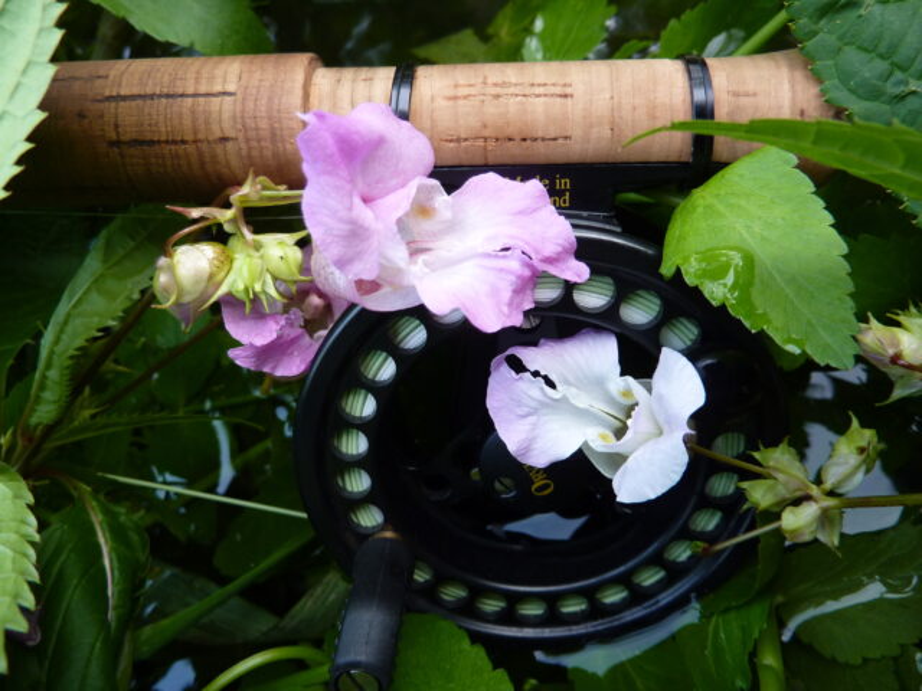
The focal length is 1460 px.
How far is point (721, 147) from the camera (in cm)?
25.7
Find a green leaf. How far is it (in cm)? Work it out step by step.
Location: (767, 255)
Edges: (706, 183), (850, 364)
Apparent size = sqrt((850 - 706)^2 + (364 - 183)^2) = 231 px
Actual size: about 3.8 cm
Distance = focal length * actual size / apparent size = 1460 * 3.8 / 231 = 24.0 cm
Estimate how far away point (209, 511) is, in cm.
33.2
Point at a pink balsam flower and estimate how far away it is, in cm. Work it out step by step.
Location: (422, 225)
Edges: (304, 170), (584, 279)
Apparent size = sqrt((584 - 304)^2 + (279 - 170)^2) = 300 px
Actual size: about 4.8 cm
Distance = focal length * actual size / apparent size = 1460 * 4.8 / 300 = 23.4 cm
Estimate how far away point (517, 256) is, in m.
0.235
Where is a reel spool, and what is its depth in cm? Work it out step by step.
Location: (499, 504)
Edges: (300, 478), (780, 435)
Apparent size = sqrt((780 - 300)^2 + (478 - 435)^2) = 482 px
Actual size: about 9.2 cm
Distance = focal length * actual size / apparent size = 1460 * 9.2 / 482 = 27.9 cm
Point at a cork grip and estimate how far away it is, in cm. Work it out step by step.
Location: (445, 104)
Edges: (36, 133), (820, 98)
Apparent size = sqrt((820 - 36)^2 + (133 - 98)^2) = 785 px
Actual size: about 13.9 cm
Distance = focal length * actual size / apparent size = 1460 * 13.9 / 785 = 25.9 cm
